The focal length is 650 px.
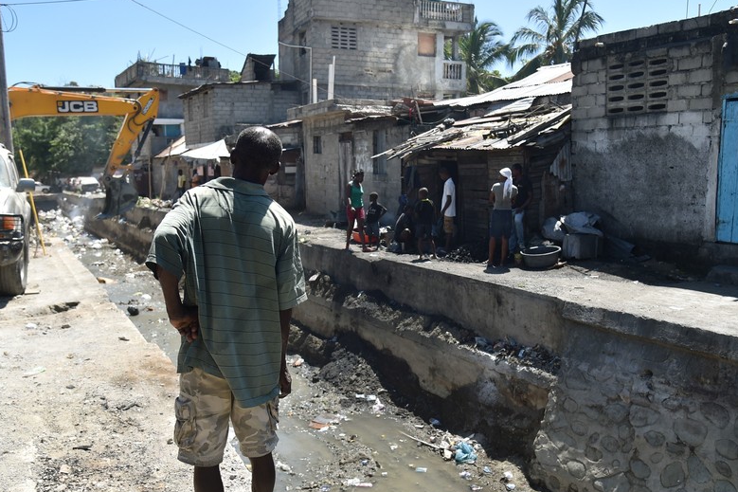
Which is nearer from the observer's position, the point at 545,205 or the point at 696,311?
the point at 696,311

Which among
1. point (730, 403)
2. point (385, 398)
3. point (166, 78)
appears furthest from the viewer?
point (166, 78)

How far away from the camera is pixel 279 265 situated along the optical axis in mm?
2606

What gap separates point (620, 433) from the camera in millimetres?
5080

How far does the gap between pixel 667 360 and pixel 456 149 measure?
5500mm

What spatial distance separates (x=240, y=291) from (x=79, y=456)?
197cm

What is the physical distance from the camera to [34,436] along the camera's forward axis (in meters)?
3.86

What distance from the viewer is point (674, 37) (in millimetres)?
8028

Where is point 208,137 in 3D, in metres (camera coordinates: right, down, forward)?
(-5.78, -3.89, 23.55)

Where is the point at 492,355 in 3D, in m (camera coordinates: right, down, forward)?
(1.28, 1.14, 6.65)

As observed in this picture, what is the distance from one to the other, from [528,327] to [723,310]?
69.6 inches

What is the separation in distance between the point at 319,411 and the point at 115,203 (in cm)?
1839

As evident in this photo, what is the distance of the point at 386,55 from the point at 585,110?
17.4m

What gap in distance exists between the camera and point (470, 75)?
3142cm

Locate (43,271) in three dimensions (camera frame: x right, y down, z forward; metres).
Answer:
(-5.18, 0.41, 10.30)

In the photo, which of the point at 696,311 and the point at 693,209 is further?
the point at 693,209

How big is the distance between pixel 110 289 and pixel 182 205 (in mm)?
13212

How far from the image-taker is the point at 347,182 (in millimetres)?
15698

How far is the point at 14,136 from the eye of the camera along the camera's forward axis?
38.9m

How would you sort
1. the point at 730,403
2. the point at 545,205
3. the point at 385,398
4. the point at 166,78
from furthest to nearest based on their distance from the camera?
1. the point at 166,78
2. the point at 545,205
3. the point at 385,398
4. the point at 730,403

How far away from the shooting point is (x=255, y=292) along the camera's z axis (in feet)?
8.30

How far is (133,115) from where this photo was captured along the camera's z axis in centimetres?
1889

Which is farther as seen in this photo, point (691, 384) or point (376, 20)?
point (376, 20)
